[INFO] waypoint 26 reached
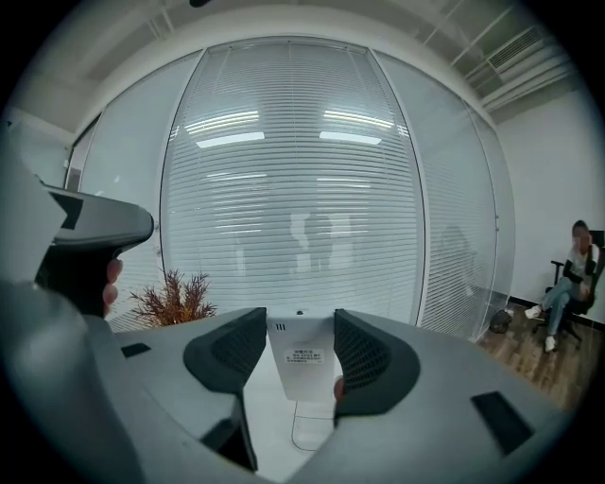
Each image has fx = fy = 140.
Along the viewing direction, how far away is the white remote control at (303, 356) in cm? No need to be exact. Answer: 9 centimeters
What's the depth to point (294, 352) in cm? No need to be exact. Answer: 9 centimeters
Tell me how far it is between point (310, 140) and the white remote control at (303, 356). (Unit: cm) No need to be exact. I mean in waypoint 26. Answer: 58 centimeters
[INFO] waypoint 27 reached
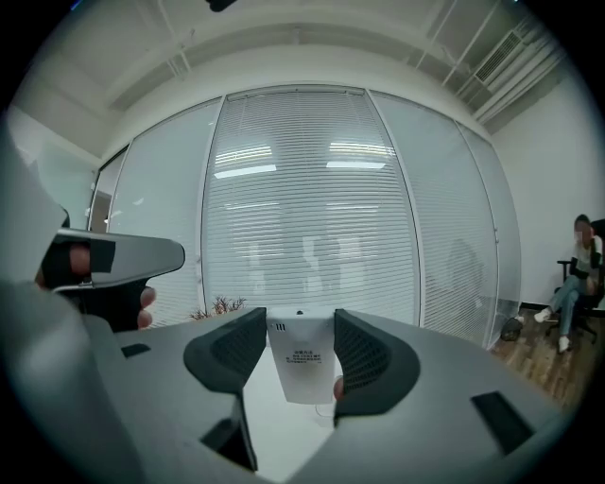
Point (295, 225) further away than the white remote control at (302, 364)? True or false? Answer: true
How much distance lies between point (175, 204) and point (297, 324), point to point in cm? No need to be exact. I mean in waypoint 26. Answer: 62 centimeters
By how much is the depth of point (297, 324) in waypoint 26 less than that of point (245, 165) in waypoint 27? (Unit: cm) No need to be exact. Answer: 58 centimeters
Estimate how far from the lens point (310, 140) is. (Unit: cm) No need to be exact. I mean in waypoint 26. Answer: 46 centimeters
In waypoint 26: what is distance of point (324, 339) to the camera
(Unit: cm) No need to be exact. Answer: 9 centimeters
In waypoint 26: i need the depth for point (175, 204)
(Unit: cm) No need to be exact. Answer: 43 centimeters
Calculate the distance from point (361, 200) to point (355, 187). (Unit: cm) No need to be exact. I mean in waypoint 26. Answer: 5 centimeters
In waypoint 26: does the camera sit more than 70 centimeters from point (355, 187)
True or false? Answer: false
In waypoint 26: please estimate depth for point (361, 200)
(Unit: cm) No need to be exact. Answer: 48 centimeters
